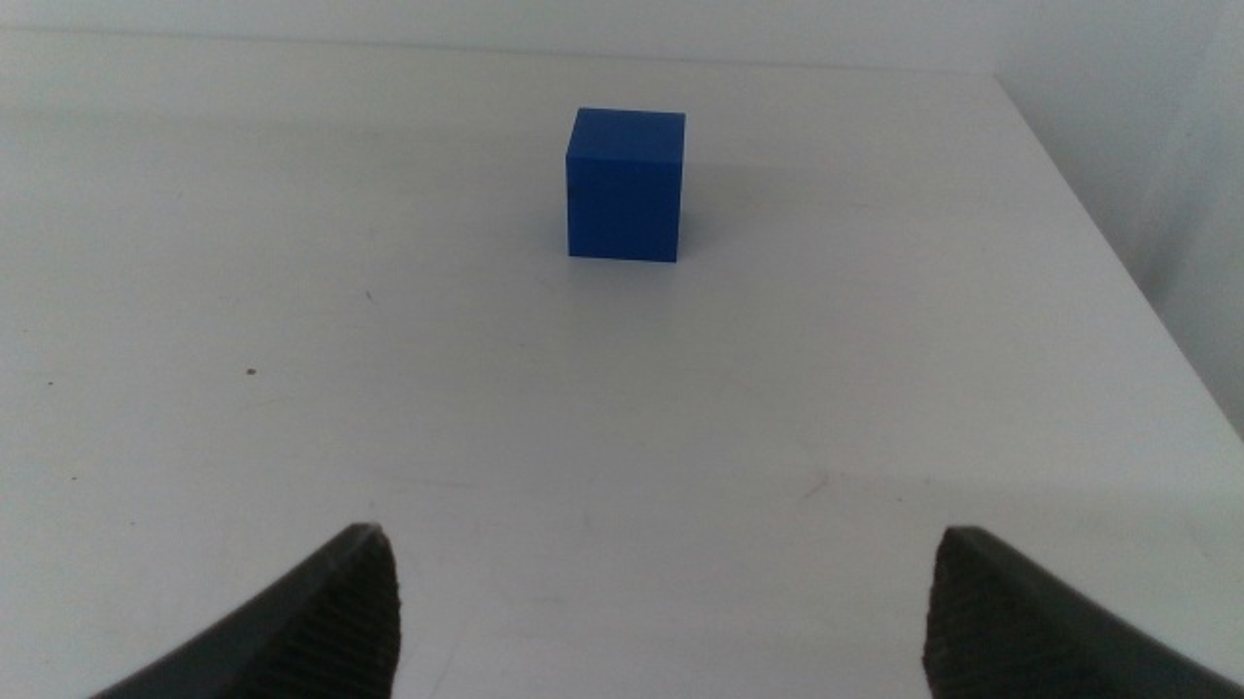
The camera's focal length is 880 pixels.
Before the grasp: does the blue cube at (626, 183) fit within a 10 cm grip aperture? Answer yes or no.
Yes
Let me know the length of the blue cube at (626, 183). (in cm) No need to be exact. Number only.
7
